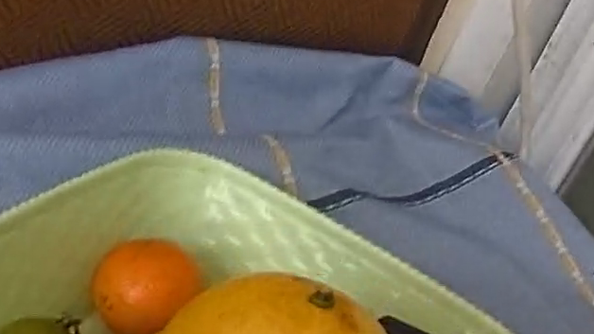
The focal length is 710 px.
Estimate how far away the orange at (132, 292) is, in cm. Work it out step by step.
Physical size: about 3.7 cm
Edges: (103, 321), (179, 247)
Apparent size = sqrt((179 - 103)^2 + (321 - 247)^2) = 106 px
Depth = focal length * physical size / apparent size = 710 * 3.7 / 106 = 24.8 cm
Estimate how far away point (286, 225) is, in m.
0.261
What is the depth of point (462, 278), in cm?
35.1
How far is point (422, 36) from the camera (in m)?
0.490
